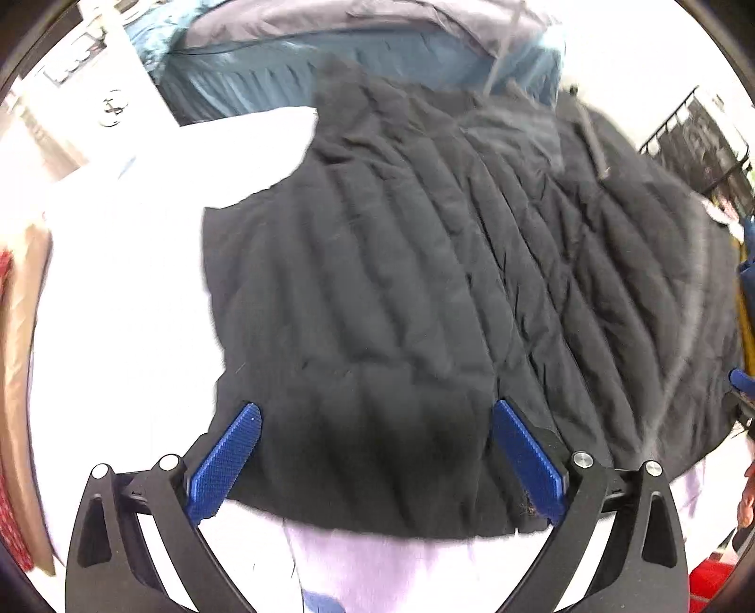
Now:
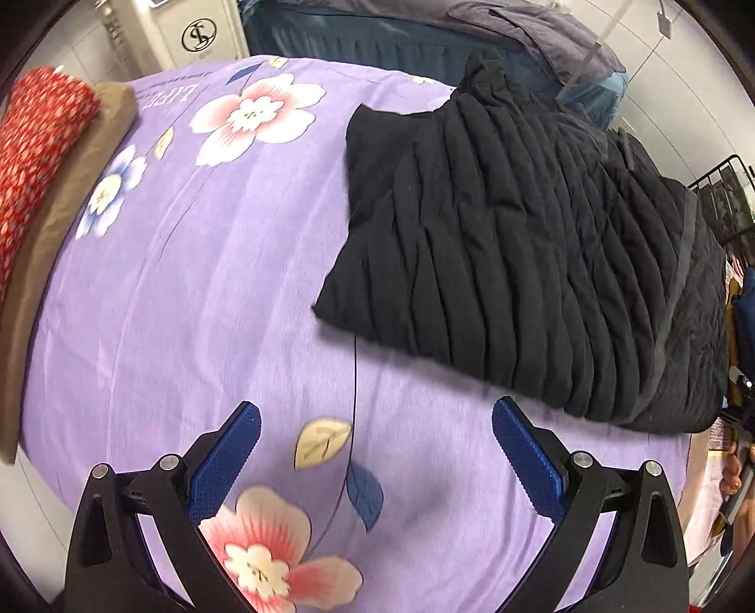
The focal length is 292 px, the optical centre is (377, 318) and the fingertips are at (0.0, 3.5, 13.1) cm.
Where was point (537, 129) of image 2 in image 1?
[429, 168]
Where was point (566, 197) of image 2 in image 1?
[492, 275]
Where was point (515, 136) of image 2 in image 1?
[377, 210]
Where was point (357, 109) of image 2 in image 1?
[204, 214]
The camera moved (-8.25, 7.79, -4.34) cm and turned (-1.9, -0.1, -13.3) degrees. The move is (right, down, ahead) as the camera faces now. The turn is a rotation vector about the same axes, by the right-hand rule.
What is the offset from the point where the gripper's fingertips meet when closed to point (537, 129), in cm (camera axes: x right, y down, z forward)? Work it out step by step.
Same point in image 1: (429, 168)
Lens distortion: too large to triangulate
Depth ≈ 16.2 cm
Right of the camera ≈ 12.2 cm
Down from the camera ≈ -14.4 cm
From the fingertips = (right, down, depth) - fingertips = (12.2, -14.4, 16.2) - (0.0, 3.5, 13.1) = (12.2, -17.9, 3.1) cm
If I closed now, would that point be between the fingertips? no
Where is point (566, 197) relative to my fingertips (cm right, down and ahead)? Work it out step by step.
Same point in image 1: (492, 275)
Lens distortion: too large to triangulate
Depth ≈ 16.5 cm
Right of the camera ≈ 13.7 cm
Down from the camera ≈ -8.8 cm
From the fingertips = (right, down, depth) - fingertips = (13.7, -8.8, 16.5) - (0.0, 3.5, 13.1) = (13.7, -12.3, 3.4) cm
If I closed now, would that point be between the fingertips? no
